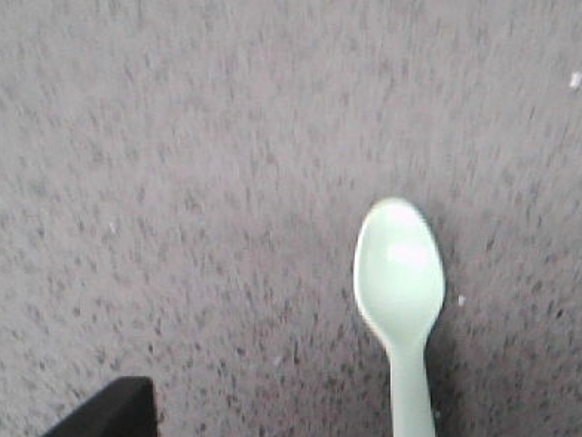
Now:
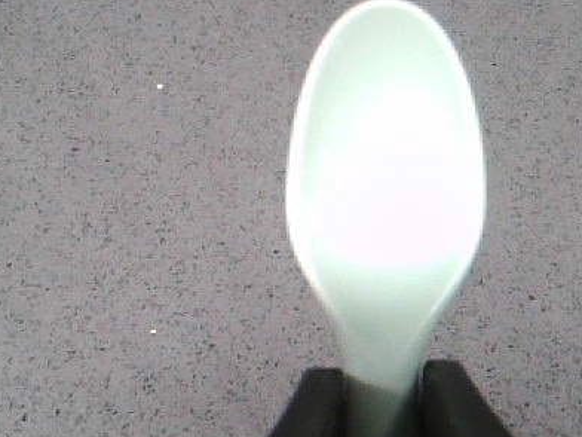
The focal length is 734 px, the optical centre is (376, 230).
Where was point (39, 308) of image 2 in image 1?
[58, 100]
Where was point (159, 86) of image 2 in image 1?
out of view
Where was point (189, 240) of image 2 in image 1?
[242, 22]
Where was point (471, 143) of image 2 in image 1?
moved
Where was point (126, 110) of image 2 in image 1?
out of view
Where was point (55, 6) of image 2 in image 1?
out of view
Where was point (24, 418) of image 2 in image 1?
[42, 232]
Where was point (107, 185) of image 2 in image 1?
out of view
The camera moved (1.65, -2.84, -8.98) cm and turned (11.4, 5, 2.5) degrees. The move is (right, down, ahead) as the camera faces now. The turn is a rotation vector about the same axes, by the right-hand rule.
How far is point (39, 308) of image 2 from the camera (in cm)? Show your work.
Same point in image 1: (58, 100)
Lens distortion: small
With the camera's turn undone = (58, 100) rotated by (-11.4, -5, -2.5) degrees = (-19, 261)
Disparity in x = -19 - 39 = -58 px
Pixels from centre = -19 - 376 = -395 px
Depth = (focal length * move right - pixels from centre * move ahead) / disparity = (734 * 1.65 - (-395) * (-8.98)) / (-58) = (1211.1 - 3547.1) / (-58) = -2336 / (-58) = 40.3 cm
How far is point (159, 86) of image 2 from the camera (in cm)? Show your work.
Same point in image 1: out of view, so can't triangulate
Depth by eye ≈ 47.3 cm
